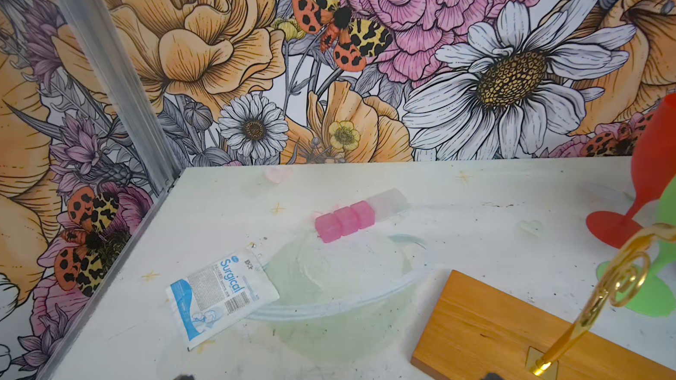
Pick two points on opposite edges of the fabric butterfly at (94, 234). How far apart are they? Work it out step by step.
Physical span ≈ 14.3 cm
Edges: (82, 292), (104, 192)
Apparent span = √((104 - 82)² + (292 - 192)²) = 102 px
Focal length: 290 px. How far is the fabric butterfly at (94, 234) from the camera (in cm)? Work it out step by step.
Distance from the camera = focal length · physical span / apparent span = 290 · 14.3 / 102 = 40.7 cm
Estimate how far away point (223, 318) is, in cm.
33.9
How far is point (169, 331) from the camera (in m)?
0.337
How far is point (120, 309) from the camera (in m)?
0.359
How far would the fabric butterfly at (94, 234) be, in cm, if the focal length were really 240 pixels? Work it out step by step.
Distance from the camera = focal length · physical span / apparent span = 240 · 14.3 / 102 = 33.6 cm
